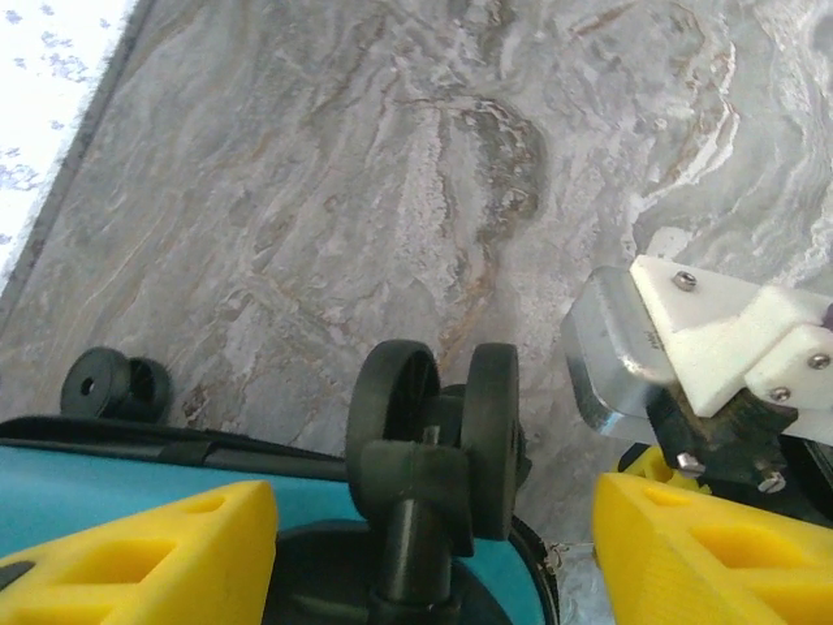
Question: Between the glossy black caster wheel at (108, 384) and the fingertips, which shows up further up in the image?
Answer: the glossy black caster wheel at (108, 384)

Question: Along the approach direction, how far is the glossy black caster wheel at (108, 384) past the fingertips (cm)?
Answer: 22.8 cm

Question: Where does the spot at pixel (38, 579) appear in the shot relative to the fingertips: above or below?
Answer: below

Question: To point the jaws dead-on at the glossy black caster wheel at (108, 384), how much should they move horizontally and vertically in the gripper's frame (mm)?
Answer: 225 mm to the left; 127 mm down

